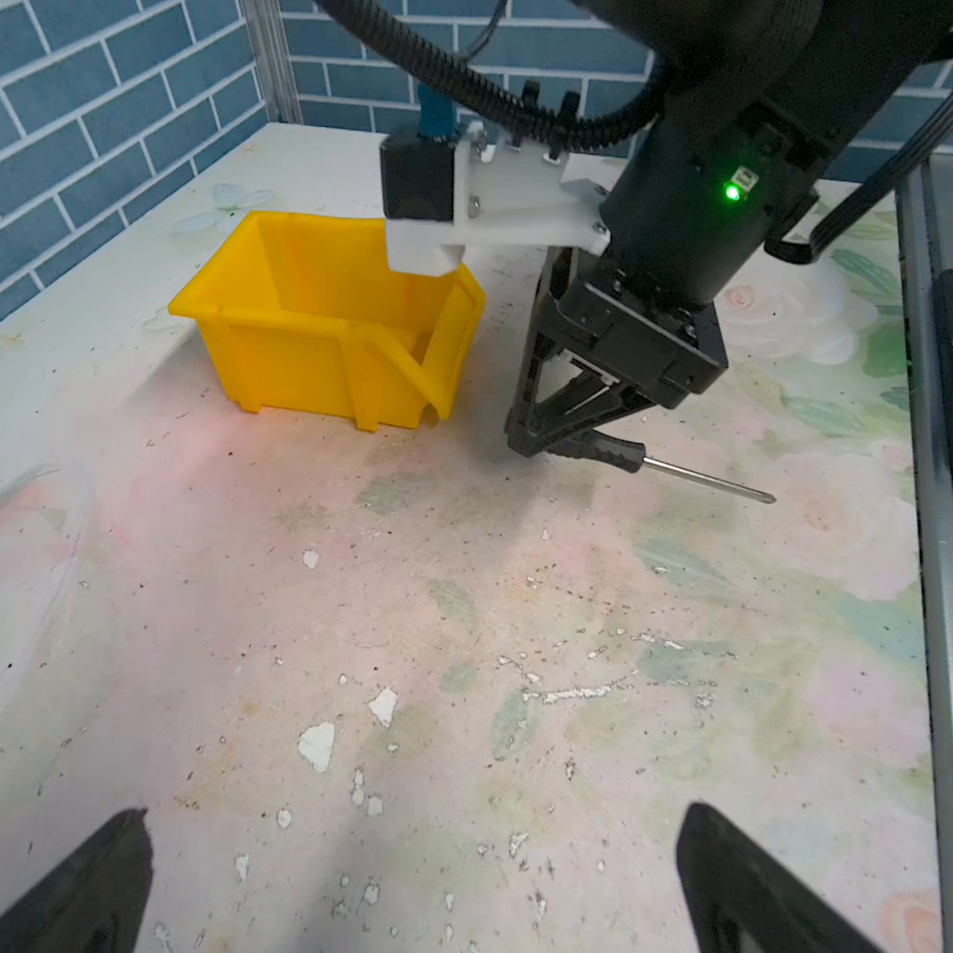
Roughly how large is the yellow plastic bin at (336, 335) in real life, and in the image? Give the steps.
Actual size ≈ 18.9 cm
Edges: (179, 294), (471, 340)
Apparent size = √((471 - 179)² + (340 - 294)²) = 296 px
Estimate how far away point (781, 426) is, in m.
0.340
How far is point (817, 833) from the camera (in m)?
0.216
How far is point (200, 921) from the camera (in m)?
0.214
